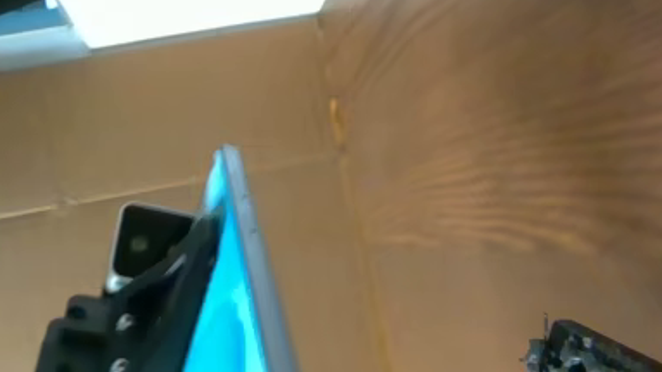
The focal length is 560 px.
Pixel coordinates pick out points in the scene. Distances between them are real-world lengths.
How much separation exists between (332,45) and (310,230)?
265 mm

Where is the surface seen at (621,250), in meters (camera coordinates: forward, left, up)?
(0.331, -0.154, -0.034)

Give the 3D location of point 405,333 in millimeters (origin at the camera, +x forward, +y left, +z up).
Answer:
(721, -88, -182)

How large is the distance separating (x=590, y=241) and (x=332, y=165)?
511mm

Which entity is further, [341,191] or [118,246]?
[341,191]

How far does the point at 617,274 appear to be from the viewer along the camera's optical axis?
337 mm

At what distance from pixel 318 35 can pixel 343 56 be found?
11.0 cm

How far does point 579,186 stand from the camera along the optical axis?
1.159ft

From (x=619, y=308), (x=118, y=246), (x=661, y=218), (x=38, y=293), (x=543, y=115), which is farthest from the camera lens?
(x=38, y=293)

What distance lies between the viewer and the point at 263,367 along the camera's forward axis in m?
0.111

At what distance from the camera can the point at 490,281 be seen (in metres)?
0.484

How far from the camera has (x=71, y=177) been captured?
2.496 feet

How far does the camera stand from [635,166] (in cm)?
31.0

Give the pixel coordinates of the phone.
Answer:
(230,350)

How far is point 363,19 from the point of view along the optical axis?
25.93 inches

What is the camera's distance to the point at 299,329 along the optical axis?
0.814 meters

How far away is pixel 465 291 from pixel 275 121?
0.405 metres

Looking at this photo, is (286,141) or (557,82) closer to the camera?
(557,82)
